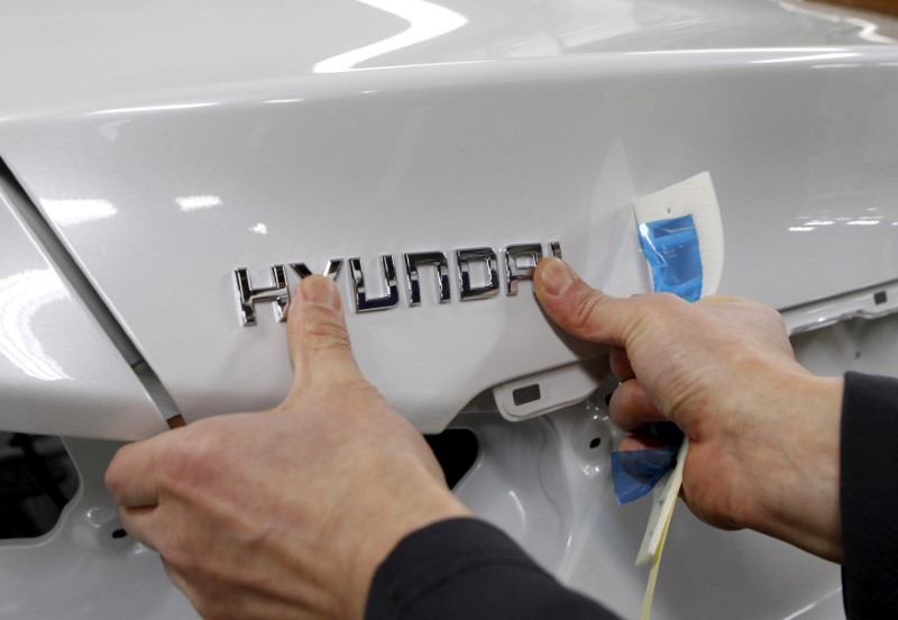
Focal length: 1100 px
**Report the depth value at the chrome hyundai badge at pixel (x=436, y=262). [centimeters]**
It's roughly 51cm from the lens.

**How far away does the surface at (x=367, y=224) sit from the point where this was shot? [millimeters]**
Maybe 501mm.

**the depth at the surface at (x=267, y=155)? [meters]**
I'd say 0.49m.

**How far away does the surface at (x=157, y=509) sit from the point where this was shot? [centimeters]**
Estimated at 46cm.

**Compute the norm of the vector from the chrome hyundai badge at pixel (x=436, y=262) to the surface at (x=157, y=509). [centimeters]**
Estimated: 16cm.

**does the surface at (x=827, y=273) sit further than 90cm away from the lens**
No

